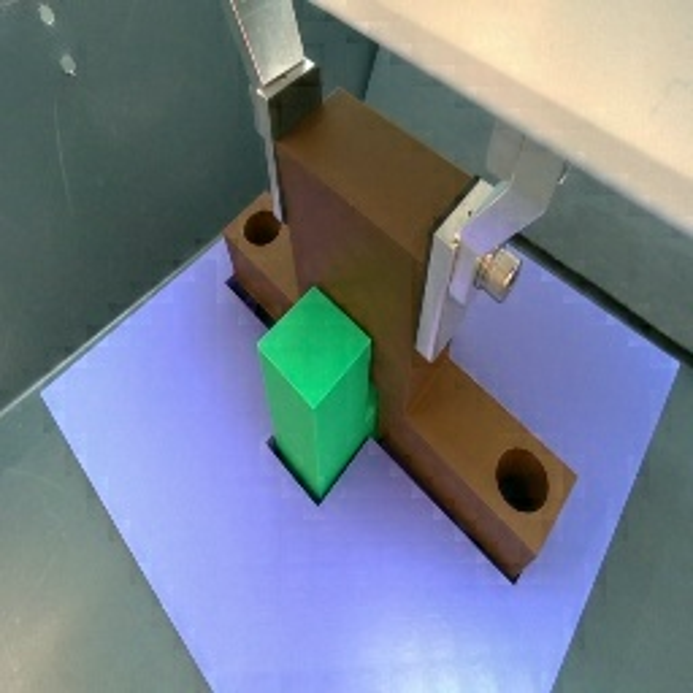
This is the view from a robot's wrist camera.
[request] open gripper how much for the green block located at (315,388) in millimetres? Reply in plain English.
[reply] The real-world width of the green block located at (315,388) is close to 42 millimetres.
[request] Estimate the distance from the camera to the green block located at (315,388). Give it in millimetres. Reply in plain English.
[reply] From where the picture was taken, the green block located at (315,388) is about 145 millimetres away.
